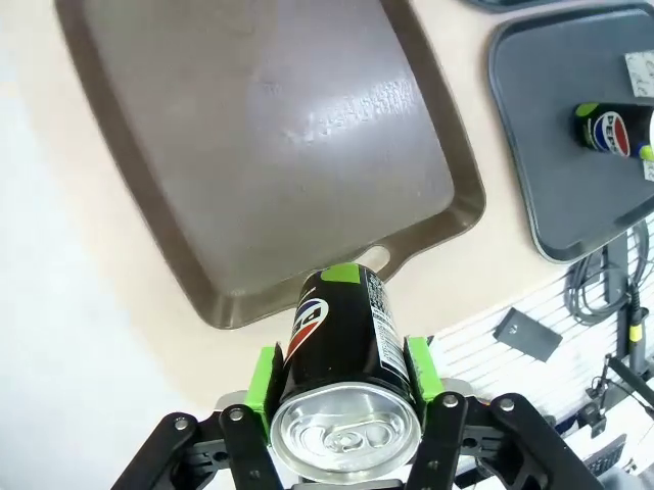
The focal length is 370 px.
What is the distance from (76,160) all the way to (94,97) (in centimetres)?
7.2

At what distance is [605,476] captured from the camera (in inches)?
26.26

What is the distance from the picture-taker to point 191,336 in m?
0.371

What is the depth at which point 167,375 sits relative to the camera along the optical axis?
39.0 centimetres

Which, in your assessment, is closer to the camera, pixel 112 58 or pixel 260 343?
pixel 112 58

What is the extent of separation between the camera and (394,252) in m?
0.336

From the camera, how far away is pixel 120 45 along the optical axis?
0.266m

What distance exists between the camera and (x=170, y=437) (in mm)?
96

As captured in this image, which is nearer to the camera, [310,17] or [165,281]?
[310,17]

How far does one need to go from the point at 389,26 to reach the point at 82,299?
0.421 meters

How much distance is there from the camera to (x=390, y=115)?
12.07 inches

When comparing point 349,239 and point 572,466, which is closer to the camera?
point 572,466

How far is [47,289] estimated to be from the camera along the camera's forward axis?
1.136ft

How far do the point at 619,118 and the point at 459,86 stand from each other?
6.17 inches

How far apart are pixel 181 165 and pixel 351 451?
28.1 centimetres

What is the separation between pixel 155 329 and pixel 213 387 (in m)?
0.096

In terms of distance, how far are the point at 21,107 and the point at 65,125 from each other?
71mm

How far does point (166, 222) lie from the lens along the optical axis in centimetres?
31.8

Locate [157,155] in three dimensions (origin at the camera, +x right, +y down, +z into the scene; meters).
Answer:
(-0.153, -0.085, 0.305)

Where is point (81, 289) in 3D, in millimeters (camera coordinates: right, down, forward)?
(-272, 44, 347)

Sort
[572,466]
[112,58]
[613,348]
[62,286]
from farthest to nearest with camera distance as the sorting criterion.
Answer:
[613,348] > [62,286] > [112,58] > [572,466]

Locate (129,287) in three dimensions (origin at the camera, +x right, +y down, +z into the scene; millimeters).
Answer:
(-206, 39, 348)

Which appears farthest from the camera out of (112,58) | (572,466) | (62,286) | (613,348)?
(613,348)
